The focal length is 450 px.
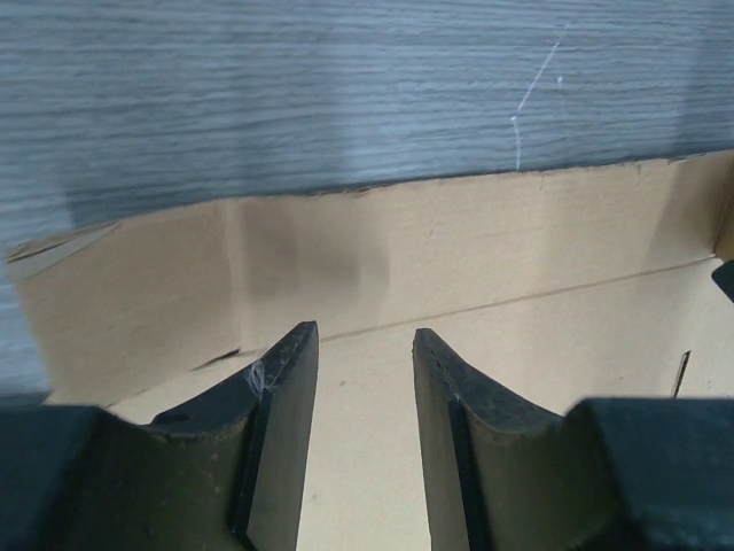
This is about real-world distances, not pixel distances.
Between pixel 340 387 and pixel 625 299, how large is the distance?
0.157m

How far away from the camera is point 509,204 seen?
187 millimetres

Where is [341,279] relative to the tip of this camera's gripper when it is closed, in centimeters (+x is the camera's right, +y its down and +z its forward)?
(-0.8, -1.6, 2.4)

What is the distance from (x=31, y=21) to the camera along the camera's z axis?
115 mm

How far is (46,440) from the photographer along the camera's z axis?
3.3 cm

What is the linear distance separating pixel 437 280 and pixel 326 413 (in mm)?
75

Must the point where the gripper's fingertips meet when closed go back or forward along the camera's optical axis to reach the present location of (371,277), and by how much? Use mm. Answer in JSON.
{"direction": "forward", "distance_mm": 28}

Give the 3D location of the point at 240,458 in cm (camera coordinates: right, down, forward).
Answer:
(-1.8, 2.5, 6.2)

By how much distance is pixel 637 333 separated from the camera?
24.8 cm

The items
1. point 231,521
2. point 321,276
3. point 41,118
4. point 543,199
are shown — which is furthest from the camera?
point 543,199

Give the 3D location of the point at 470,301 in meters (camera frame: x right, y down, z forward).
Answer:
(0.046, 0.011, 0.199)

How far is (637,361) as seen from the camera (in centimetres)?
25.8

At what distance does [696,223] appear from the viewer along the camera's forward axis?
0.757 ft

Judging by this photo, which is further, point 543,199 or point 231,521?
point 543,199

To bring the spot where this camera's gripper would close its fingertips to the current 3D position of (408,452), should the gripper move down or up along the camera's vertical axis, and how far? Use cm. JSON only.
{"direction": "down", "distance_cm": 7.0}

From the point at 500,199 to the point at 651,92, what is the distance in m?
0.082

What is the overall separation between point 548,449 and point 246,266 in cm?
13.1

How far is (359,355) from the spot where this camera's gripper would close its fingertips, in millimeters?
43

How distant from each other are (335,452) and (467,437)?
15.2cm

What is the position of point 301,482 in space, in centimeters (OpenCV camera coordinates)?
(-1.7, 5.3, 11.6)

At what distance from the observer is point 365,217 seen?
167 mm

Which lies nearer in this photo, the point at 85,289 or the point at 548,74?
the point at 85,289

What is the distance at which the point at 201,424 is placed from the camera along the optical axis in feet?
0.220

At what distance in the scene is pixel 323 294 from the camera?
0.173 meters

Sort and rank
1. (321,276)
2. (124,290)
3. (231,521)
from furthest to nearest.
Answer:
(321,276)
(124,290)
(231,521)

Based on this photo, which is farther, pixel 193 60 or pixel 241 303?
pixel 241 303

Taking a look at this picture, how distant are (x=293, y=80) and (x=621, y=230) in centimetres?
16.7
